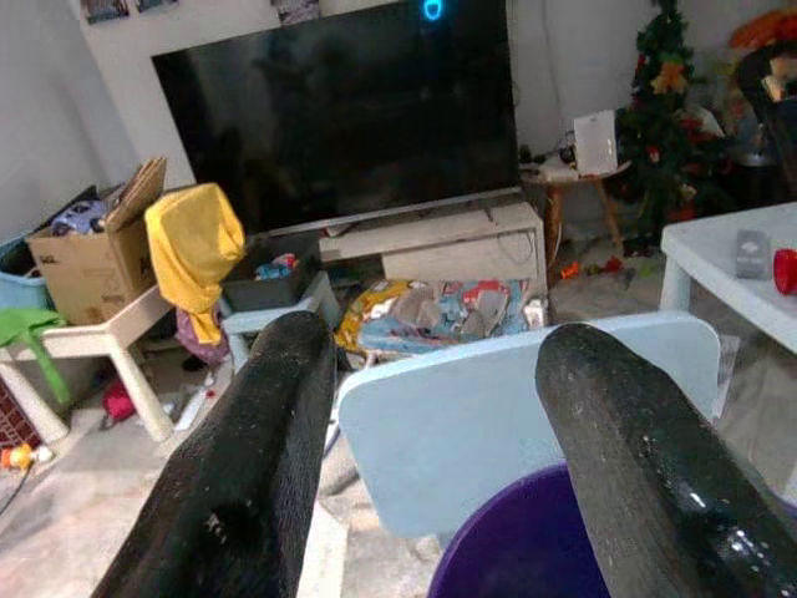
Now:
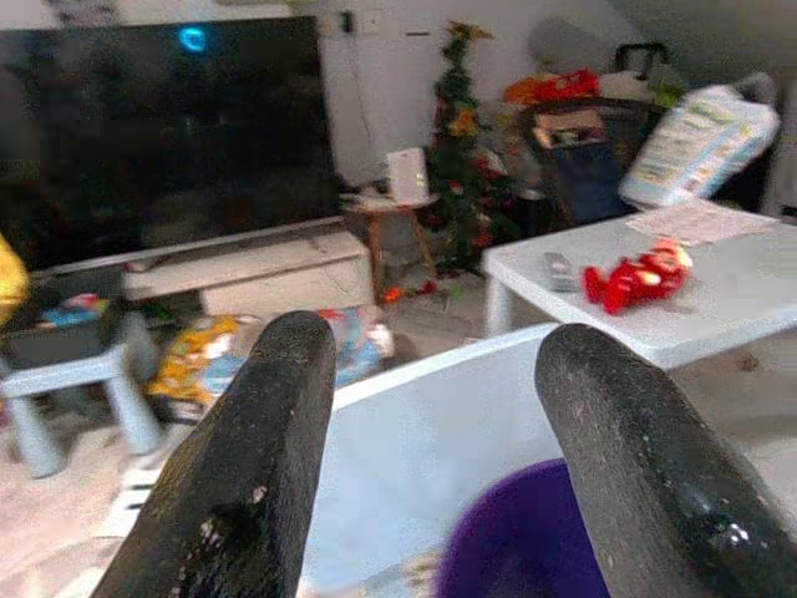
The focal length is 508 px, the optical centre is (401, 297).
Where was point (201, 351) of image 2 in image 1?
[370, 311]
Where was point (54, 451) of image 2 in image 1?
hidden
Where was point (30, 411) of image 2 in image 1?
[241, 346]
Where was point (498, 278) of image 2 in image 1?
[674, 258]
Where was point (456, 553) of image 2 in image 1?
[484, 525]
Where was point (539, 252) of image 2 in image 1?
[732, 229]
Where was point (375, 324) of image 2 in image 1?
[530, 300]
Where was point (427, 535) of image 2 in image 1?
hidden
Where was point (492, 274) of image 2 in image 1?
[667, 254]
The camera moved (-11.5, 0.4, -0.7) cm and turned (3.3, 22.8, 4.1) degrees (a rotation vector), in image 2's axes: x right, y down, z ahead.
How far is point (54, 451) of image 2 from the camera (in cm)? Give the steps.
In image 1: hidden, so can't triangulate
Estimated depth ≈ 123.5 cm
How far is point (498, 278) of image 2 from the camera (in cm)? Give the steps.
In image 1: (674, 258)
Lens distortion: small
Without the rotation = (674, 258) rotated by (-3.3, -22.8, -4.1) degrees = (447, 280)
Shift in x = 447 − 498 = -51 px
Pixels from centre = 447 − 401 = 46 px
Depth = (focal length × move right − pixels from centre × move ahead) ÷ shift = (508 × (-11.5) − 46 × (-0.7)) ÷ (-51) = (-5842 − (-32.2)) ÷ (-51) = -5809.8 ÷ (-51) = 113.9 cm
